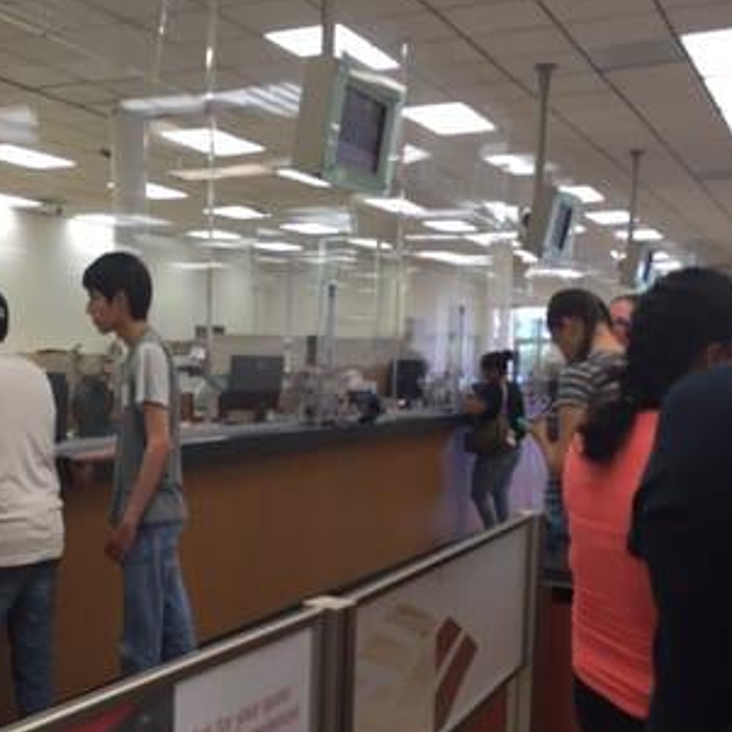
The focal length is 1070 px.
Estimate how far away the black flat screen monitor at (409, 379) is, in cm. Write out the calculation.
Edge pixels: (409, 356), (409, 403)
True size ≈ 31.1 cm
Size in pixels = 403 − 356 = 47 px
Depth = focal length × true size ÷ size in pixels = 1070 × 31.1 ÷ 47 = 708.0 cm
